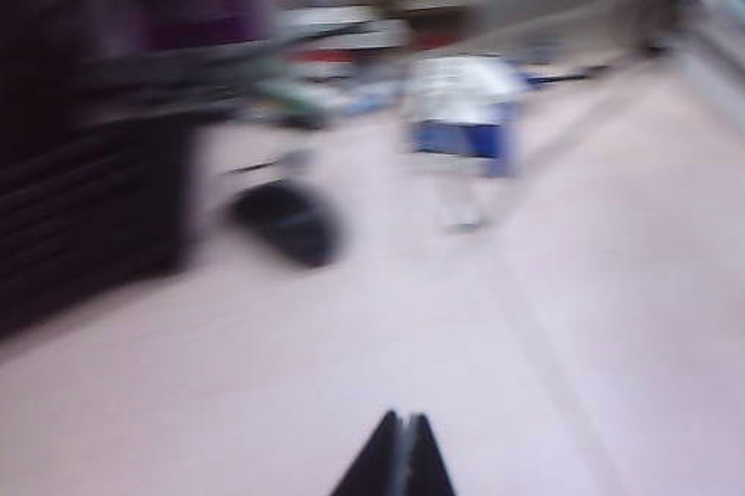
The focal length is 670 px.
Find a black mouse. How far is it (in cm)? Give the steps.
Position in the image: (279, 211)
Opposite edges: (250, 188), (336, 251)
Span in pixels = sqrt((336 - 250)^2 + (251 - 188)^2) = 107 px
Actual span: about 9.3 cm
Distance from the camera = focal length * actual span / span in pixels = 670 * 9.3 / 107 = 58.2 cm
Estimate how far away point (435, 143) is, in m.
0.635
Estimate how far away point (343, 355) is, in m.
0.474
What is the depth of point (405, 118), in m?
0.705
